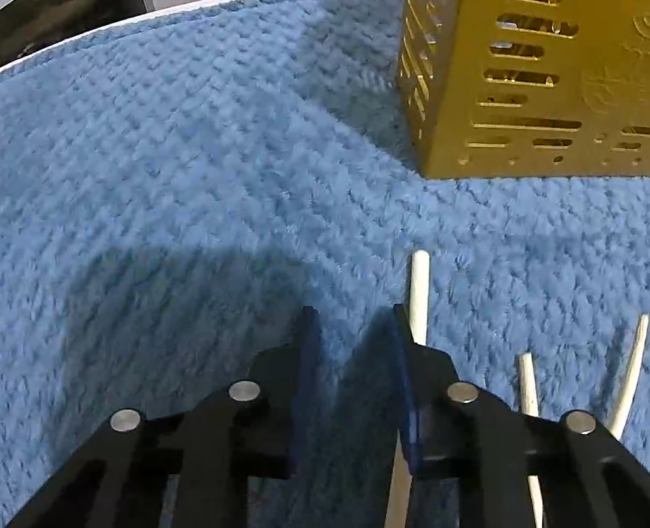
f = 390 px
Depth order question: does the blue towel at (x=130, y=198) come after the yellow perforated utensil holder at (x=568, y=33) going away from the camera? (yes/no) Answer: yes
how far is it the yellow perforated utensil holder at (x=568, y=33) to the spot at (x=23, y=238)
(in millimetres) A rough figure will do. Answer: roughly 243mm
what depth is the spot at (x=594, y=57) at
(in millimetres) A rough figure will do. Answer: roughly 96mm
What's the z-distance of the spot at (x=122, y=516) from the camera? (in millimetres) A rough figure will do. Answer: roughly 50mm
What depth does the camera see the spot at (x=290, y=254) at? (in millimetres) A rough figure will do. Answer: roughly 142mm
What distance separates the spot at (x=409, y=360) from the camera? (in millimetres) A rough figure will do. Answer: roughly 95mm
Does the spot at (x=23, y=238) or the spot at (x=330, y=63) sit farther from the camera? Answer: the spot at (x=330, y=63)
